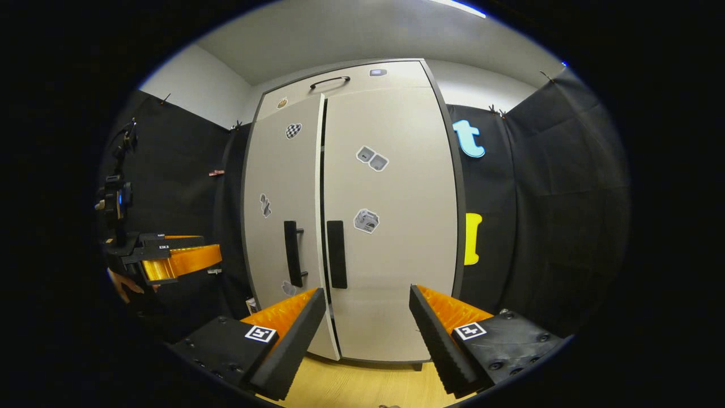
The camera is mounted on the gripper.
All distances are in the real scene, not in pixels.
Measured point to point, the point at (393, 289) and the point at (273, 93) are 74.4 cm apart.
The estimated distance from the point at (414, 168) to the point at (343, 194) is 14.0 cm.
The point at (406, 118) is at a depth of 31.5 cm.
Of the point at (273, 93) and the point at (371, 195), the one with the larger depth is the point at (273, 93).
